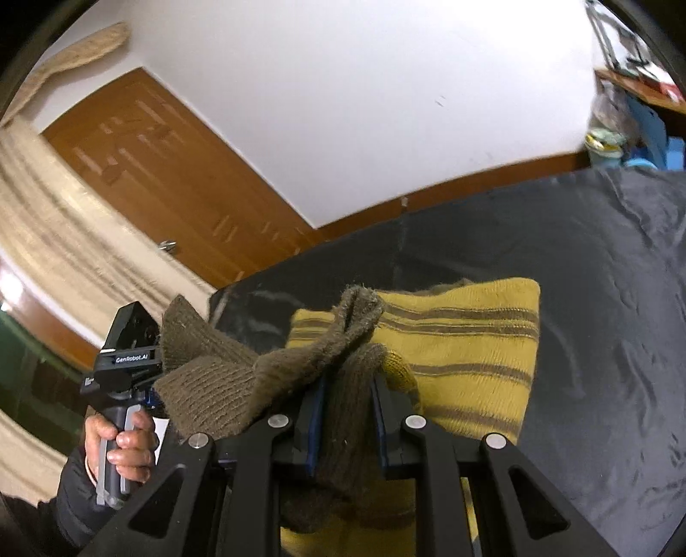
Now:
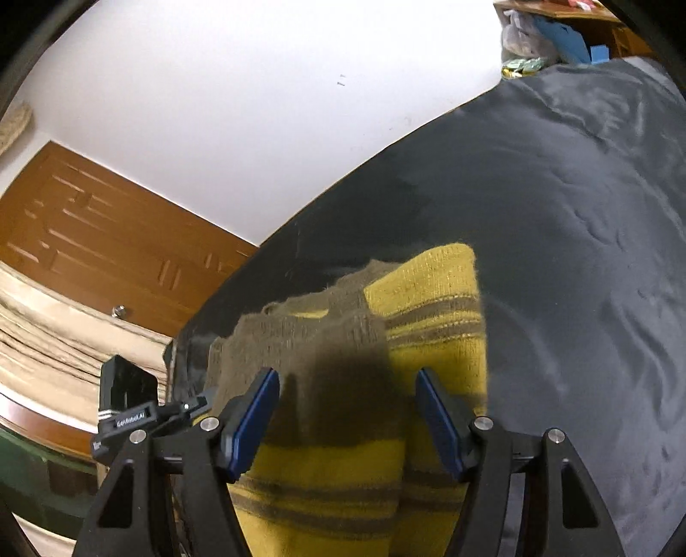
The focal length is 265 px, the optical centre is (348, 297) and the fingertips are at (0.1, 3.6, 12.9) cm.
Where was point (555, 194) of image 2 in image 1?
[604, 265]
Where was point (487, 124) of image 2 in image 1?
[570, 198]
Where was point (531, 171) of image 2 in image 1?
[591, 244]
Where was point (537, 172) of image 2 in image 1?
[596, 246]
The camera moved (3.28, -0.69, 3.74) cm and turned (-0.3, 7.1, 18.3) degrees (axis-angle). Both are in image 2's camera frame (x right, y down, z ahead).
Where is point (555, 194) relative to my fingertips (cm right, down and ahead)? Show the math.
Same point in image 1: (604, 265)
Lens distortion: too large to triangulate
Estimated depth ≈ 12.7 cm
Right of the camera ≈ 13.9 cm
Down from the camera ≈ -6.9 cm
Offset = (right, down, depth) - fingertips = (13.9, -6.9, 12.7) - (0.1, 3.6, 12.9) = (13.8, -10.5, -0.2) cm
Would closing now pinch that exact spot? no
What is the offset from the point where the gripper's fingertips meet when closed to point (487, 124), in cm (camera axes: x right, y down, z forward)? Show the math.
Same point in image 1: (570, 198)
Lens distortion: too large to triangulate
Estimated depth ≈ 17.9 cm
Right of the camera ≈ 12.8 cm
Down from the camera ≈ -15.9 cm
Offset = (right, down, depth) - fingertips = (12.8, -15.9, 17.9) - (0.1, 3.6, 12.9) = (12.7, -19.5, 5.0) cm
Would closing now pinch that exact spot? no
